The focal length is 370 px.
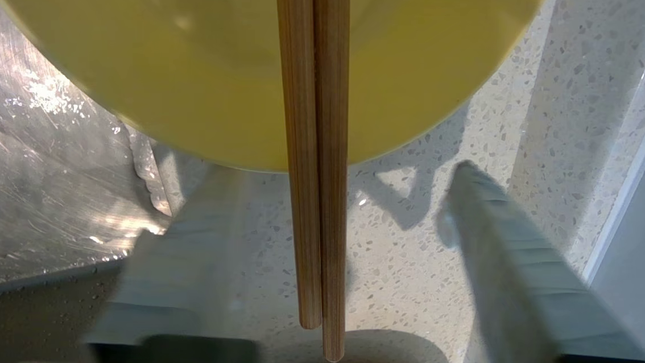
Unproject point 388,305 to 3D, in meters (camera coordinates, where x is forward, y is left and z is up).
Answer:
(0.202, -0.036, -0.069)

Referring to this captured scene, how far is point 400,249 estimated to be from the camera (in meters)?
0.190

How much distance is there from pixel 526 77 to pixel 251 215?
138mm

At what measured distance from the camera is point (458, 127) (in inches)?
6.60

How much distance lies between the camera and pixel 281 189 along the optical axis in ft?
0.538

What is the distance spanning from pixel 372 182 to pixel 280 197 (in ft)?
0.143

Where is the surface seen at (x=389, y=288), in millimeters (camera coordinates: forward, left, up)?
(198, -36, -58)

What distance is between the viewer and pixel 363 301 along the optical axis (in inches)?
7.75

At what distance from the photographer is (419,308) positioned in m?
0.209

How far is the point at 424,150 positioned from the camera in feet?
0.557

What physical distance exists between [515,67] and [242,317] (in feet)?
0.571

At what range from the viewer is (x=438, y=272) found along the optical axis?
0.662 ft

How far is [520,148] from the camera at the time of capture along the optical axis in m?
0.180

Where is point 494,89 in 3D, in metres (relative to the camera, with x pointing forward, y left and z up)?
(0.163, -0.075, 0.040)

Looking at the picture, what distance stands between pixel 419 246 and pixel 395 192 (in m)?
0.036

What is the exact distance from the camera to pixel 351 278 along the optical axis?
19.0 cm

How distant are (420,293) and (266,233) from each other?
9.5cm

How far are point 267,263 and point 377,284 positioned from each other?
6.0 cm
